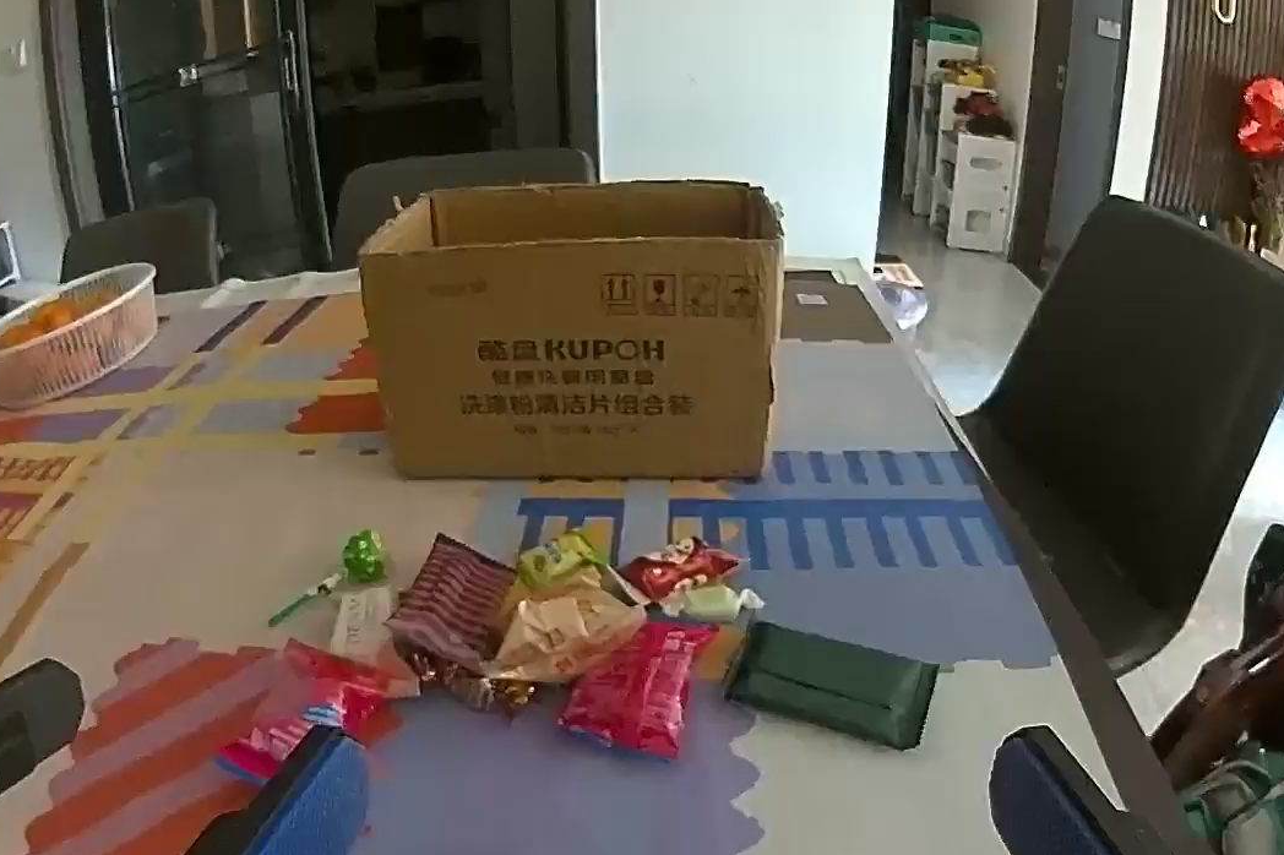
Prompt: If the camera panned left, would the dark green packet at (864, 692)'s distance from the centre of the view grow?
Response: Yes

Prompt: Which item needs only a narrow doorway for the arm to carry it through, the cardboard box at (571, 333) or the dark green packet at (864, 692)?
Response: The dark green packet

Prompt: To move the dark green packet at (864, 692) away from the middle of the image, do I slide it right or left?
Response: Right

